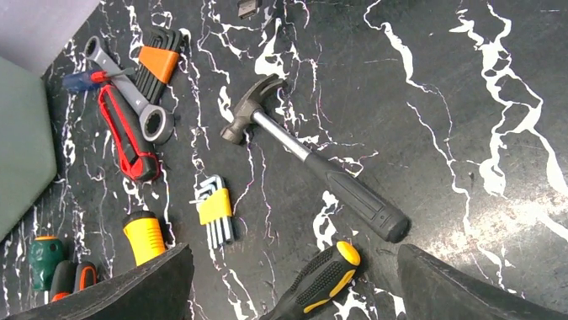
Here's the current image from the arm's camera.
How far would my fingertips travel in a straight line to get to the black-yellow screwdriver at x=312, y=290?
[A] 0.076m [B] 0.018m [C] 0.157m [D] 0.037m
A
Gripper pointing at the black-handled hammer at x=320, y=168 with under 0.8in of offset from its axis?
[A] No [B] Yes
A
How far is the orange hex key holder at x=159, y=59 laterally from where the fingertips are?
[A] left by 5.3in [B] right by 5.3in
A
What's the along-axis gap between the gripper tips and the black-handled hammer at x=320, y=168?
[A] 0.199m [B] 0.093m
B
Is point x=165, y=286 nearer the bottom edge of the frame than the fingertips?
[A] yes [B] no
A
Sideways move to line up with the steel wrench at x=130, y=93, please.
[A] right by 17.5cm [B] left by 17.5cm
B
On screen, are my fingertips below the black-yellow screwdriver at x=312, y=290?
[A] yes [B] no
B
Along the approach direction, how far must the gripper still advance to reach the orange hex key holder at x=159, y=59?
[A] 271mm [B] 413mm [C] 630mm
A
